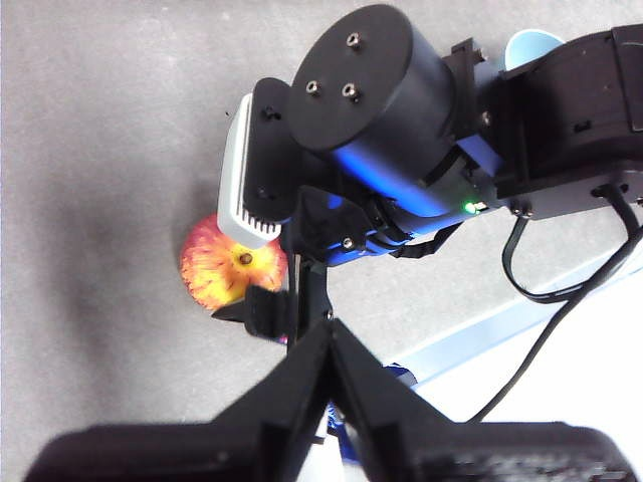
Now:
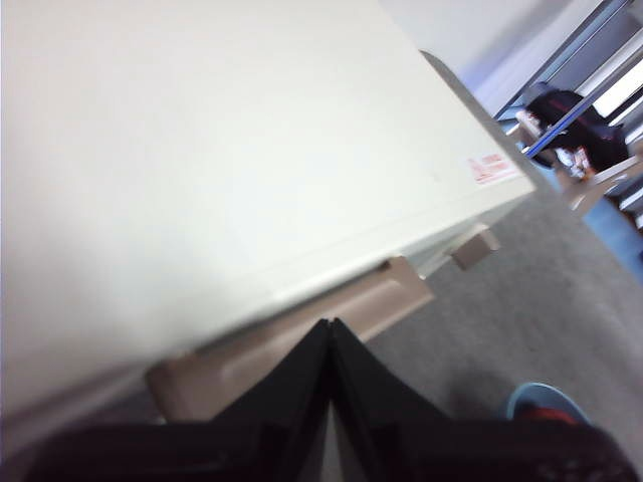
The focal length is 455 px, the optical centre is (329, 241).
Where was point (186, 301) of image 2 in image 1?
out of view
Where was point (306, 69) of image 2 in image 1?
out of view
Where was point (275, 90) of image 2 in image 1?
out of view
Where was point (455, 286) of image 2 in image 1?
out of view
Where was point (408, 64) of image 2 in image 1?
out of view
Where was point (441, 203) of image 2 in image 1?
out of view
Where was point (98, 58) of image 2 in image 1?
out of view
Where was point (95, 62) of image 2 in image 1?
out of view
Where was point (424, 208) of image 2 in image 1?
out of view
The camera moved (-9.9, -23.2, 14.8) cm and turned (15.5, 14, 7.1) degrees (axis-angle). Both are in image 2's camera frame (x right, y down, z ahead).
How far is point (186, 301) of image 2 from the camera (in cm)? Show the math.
In image 1: out of view, so can't triangulate
Estimated depth ≈ 15.4 cm
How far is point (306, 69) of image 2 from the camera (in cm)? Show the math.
In image 1: out of view, so can't triangulate
Estimated depth ≈ 27.1 cm
